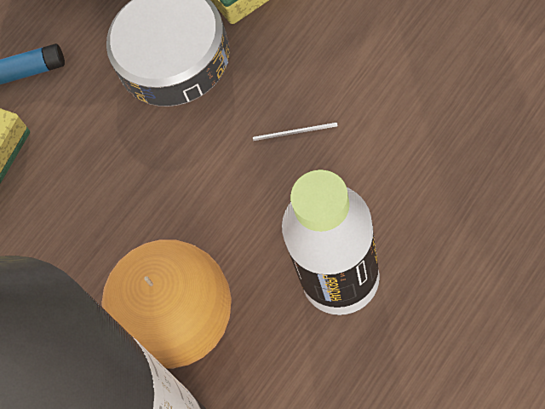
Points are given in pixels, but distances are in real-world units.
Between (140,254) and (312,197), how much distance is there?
12.5 centimetres

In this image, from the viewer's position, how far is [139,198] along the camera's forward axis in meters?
0.650

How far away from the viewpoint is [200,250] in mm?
570

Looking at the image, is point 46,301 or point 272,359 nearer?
point 46,301

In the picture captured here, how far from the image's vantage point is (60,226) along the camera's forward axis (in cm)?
65.1

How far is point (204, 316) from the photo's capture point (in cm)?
54.6

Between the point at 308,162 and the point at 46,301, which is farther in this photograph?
the point at 308,162

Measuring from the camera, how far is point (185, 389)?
52.1 centimetres

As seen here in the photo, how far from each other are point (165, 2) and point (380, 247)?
23.6 centimetres

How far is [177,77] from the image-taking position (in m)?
0.646

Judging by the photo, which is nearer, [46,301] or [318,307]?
[46,301]

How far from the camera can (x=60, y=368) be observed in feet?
1.127

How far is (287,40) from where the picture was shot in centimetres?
68.5

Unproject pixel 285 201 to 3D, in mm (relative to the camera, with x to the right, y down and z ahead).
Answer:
(9, -2, 632)

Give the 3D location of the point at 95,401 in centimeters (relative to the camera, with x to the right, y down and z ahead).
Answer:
(-6.8, 7.6, 36.0)

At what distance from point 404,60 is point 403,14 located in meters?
0.039

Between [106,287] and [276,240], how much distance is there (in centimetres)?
12.1

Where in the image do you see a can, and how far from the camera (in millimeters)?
(168, 49), 655 millimeters
